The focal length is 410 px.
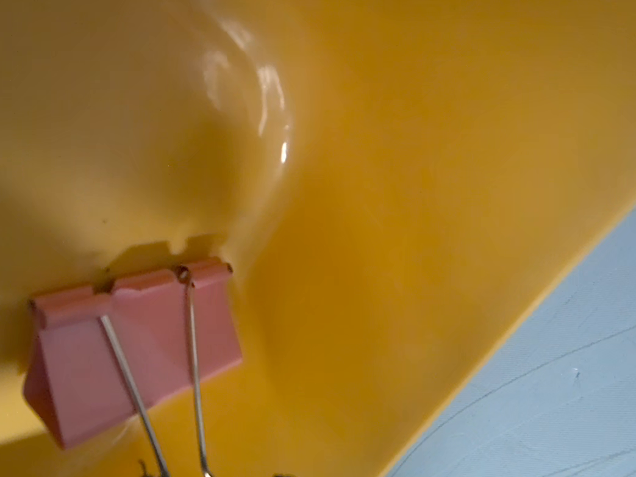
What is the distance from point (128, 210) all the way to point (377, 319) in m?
0.057

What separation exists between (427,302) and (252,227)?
44 mm

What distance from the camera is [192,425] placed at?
108 millimetres

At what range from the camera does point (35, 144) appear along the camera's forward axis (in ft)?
0.179

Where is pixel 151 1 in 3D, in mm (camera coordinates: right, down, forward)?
(-25, -33, 59)

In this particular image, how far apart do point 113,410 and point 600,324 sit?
1.760 ft

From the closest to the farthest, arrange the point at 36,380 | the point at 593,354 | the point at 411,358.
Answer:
1. the point at 36,380
2. the point at 411,358
3. the point at 593,354

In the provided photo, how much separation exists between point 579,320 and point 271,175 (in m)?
0.503

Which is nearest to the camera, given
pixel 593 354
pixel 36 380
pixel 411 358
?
pixel 36 380

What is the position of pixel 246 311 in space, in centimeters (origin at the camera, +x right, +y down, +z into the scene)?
(-2.0, 1.8, 10.8)

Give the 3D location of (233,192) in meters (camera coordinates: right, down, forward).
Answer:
(-0.021, -0.010, 0.096)

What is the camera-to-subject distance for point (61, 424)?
0.225 feet

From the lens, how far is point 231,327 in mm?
103

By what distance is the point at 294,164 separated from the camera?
0.324 feet

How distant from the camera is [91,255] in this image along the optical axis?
0.073 meters

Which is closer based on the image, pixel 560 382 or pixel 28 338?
pixel 28 338

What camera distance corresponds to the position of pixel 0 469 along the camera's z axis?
8.2cm

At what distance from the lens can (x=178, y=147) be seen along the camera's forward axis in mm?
77

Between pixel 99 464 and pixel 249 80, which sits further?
pixel 99 464

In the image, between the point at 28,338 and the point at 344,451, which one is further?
the point at 344,451

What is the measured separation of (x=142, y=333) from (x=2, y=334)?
0.028m

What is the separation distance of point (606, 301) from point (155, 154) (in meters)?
0.538

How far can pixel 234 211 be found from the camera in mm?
99
